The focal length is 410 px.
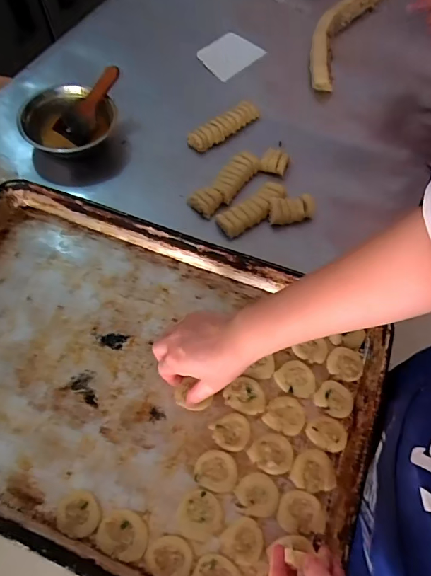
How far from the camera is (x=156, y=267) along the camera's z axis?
61.7 centimetres

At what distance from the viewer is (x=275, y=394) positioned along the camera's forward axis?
0.53 meters

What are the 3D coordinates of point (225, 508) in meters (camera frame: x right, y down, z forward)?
(0.012, 0.249, 0.468)

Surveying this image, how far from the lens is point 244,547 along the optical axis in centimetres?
44.8

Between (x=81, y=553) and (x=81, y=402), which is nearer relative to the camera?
(x=81, y=553)

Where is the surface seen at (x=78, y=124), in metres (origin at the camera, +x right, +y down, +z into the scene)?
(-0.246, -0.292, 0.742)

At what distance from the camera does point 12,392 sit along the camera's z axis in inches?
20.67

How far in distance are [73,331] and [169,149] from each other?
0.40 metres

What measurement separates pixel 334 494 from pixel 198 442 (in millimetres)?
167

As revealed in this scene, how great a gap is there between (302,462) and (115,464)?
0.22m

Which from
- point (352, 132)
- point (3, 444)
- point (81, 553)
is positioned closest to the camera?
point (81, 553)

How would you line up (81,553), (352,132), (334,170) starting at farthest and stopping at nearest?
(352,132) → (334,170) → (81,553)

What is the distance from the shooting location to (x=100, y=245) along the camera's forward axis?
24.96 inches

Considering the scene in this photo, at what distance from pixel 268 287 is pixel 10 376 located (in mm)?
364

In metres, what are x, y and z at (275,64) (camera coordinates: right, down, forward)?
(0.126, -0.470, 0.873)

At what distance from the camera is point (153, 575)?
0.44 m

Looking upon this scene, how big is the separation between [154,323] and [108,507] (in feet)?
0.75

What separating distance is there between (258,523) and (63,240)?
0.47 m

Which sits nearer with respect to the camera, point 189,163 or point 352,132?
point 189,163

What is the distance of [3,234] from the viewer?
0.63 m

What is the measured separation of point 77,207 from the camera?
0.62 m

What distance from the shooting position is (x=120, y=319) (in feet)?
1.89

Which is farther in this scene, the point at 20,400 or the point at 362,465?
the point at 20,400
